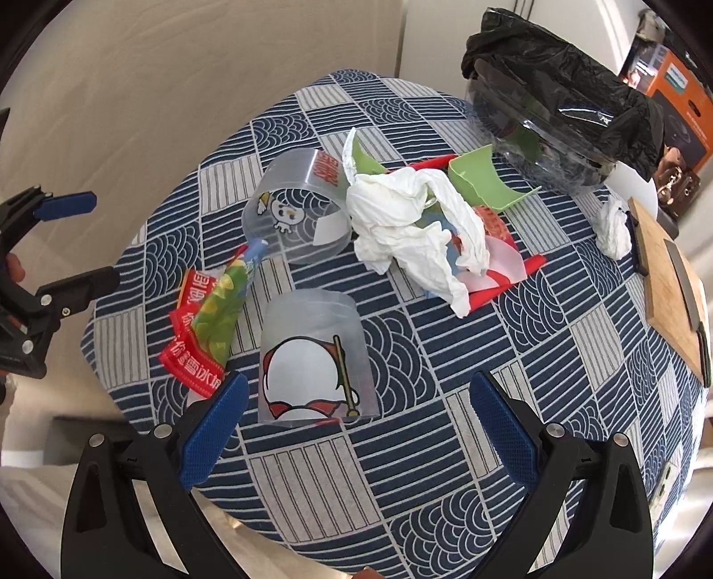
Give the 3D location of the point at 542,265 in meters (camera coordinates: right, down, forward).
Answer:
(0.186, -0.030, 0.225)

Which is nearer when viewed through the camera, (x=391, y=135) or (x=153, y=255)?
(x=153, y=255)

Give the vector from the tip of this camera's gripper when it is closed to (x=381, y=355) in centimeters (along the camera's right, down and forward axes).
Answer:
(1.8, 0.6, 6.3)

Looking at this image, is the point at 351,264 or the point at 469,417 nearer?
the point at 469,417

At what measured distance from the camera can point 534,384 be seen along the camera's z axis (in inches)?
7.19

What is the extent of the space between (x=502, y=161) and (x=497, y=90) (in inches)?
3.77

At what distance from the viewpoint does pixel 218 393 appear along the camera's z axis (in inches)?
3.43

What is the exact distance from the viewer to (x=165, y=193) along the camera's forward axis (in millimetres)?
406

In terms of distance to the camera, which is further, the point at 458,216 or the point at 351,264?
the point at 351,264

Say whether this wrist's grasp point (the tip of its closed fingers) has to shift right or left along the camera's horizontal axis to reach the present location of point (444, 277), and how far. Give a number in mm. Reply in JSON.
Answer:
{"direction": "right", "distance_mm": 54}

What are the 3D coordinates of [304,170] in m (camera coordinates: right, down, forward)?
(-0.033, -0.081, 0.163)

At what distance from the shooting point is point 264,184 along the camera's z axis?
0.546 ft

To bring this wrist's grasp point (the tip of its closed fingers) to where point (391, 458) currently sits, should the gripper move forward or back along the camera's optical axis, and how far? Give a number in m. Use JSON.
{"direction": "forward", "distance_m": 0.035}

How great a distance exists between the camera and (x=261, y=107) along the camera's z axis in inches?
20.17

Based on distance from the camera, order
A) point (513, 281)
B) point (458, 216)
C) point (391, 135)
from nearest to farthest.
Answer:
point (458, 216)
point (513, 281)
point (391, 135)

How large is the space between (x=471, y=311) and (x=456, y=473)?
127 mm

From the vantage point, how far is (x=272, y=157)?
270mm

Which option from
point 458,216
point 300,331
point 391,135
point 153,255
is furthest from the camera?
point 391,135

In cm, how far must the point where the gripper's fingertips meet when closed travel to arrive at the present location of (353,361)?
0.6

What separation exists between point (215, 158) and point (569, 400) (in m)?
0.451

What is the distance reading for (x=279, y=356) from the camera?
0.130 metres

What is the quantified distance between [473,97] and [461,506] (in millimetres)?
447

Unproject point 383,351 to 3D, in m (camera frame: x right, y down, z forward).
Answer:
(0.020, 0.040, 0.194)

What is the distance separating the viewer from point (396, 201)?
0.536 feet

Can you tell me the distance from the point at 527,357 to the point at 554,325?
47mm

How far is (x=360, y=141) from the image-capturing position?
27.8 centimetres

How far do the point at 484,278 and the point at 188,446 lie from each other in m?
0.210
